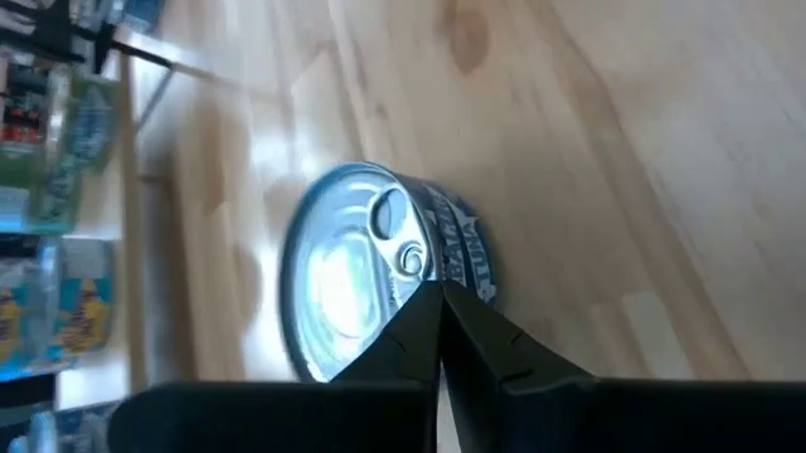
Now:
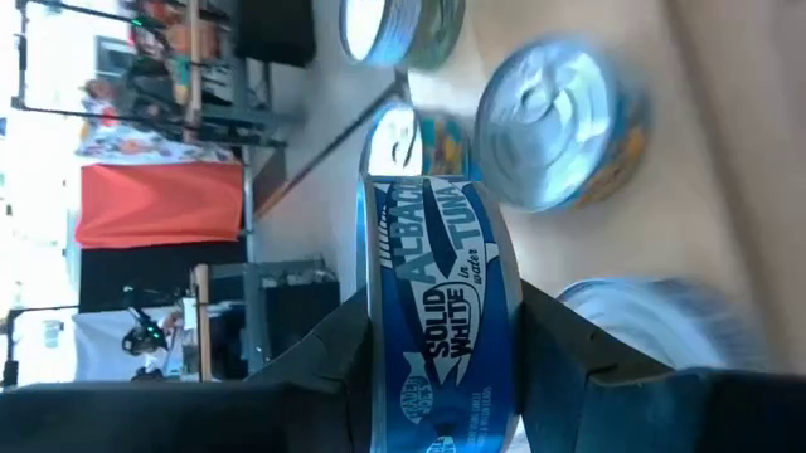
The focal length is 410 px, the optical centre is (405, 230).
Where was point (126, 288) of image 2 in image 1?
out of view
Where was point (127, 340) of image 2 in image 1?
out of view
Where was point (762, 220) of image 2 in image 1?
[196, 362]
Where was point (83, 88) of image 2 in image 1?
out of view
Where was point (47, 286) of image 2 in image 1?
out of view
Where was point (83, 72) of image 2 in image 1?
out of view
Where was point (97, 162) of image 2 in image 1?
out of view
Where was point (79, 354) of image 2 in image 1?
out of view
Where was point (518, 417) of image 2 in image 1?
on the gripper
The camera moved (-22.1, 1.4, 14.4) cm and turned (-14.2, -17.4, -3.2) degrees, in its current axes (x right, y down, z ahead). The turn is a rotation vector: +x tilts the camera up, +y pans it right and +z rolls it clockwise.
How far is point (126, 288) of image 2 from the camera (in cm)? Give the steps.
Same point in image 1: out of view, so can't triangulate
Depth by eye: about 339.4 cm
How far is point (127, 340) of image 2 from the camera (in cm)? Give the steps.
Same point in image 1: out of view, so can't triangulate
Depth by eye: about 300.5 cm
